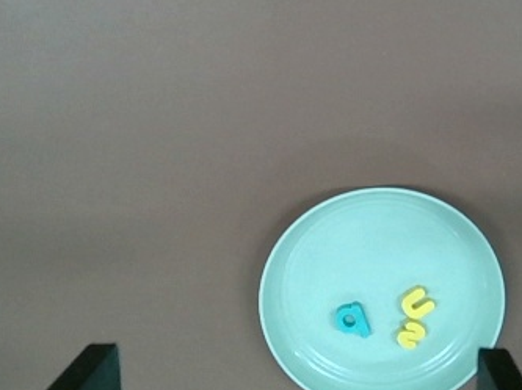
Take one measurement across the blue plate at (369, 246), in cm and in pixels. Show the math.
Physical size ≈ 19.8 cm
Edges: (259, 300), (505, 300)
Size in the image = 505 - 259 = 246 px
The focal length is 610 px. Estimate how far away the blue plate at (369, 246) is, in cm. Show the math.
Distance = focal length × physical size / size in the image = 610 × 19.8 / 246 = 49.1 cm
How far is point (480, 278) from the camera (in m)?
0.494
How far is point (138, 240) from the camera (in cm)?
50.3
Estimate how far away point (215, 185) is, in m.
0.492
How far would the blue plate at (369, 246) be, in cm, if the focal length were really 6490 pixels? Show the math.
Distance = focal length × physical size / size in the image = 6490 × 19.8 / 246 = 522.4 cm
